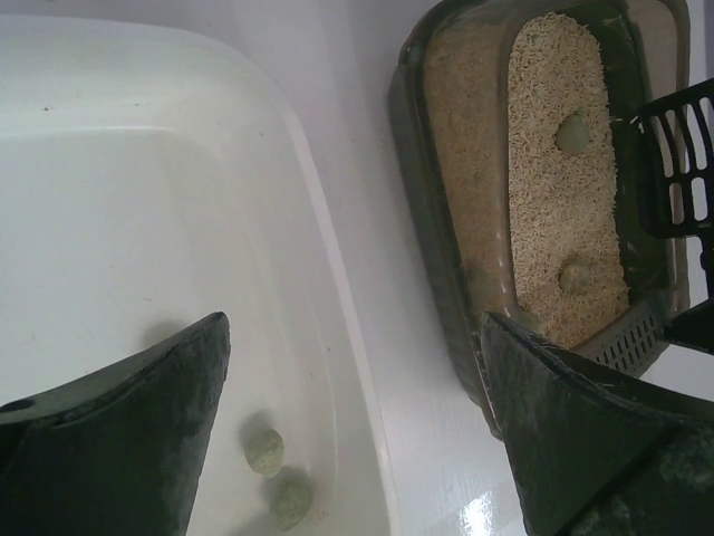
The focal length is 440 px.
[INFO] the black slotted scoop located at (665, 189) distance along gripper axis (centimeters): 19
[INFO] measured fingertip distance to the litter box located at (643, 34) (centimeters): 40
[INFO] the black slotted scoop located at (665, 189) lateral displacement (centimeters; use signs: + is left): -25
